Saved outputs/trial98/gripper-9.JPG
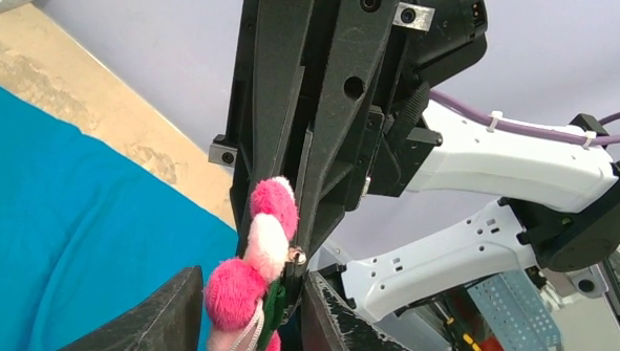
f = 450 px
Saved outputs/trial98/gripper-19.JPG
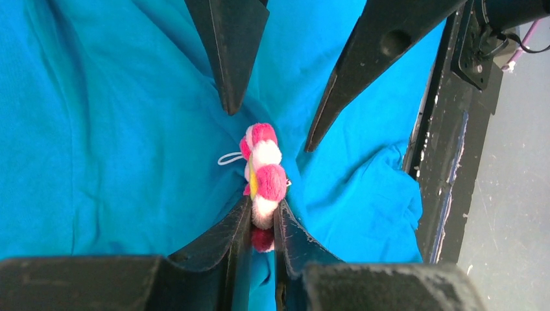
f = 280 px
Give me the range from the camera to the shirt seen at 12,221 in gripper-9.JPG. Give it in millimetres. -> About 428 millimetres
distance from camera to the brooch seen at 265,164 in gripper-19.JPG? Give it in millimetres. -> About 127 millimetres
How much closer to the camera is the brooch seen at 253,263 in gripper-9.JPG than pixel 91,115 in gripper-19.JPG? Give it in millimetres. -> 38 millimetres
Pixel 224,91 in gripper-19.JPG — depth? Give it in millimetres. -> About 131 millimetres
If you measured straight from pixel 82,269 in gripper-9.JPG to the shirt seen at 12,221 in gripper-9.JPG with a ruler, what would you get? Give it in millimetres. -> About 84 millimetres
